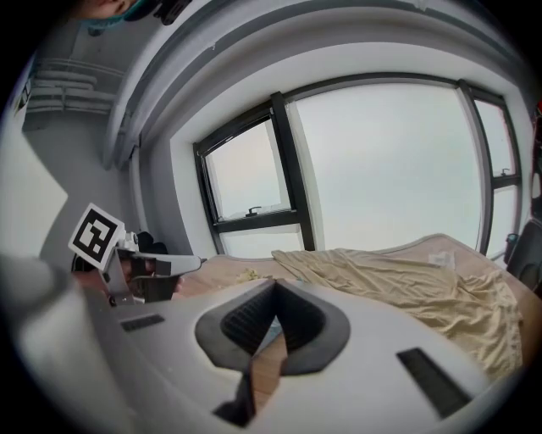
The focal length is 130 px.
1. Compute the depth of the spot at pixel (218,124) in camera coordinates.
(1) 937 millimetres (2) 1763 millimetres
1
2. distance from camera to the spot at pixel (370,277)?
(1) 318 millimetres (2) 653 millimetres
1
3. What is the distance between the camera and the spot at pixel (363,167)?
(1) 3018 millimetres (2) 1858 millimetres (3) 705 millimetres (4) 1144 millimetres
3
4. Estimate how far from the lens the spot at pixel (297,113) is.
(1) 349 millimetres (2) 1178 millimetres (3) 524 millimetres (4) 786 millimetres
4
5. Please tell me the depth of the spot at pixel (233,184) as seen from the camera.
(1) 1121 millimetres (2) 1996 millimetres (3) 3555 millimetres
1
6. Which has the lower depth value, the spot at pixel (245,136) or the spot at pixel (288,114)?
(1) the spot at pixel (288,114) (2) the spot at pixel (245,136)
1
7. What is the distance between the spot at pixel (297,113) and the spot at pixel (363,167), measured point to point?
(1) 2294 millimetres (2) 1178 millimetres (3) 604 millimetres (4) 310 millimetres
3
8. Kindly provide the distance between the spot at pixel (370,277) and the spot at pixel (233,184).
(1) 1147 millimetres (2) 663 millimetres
1
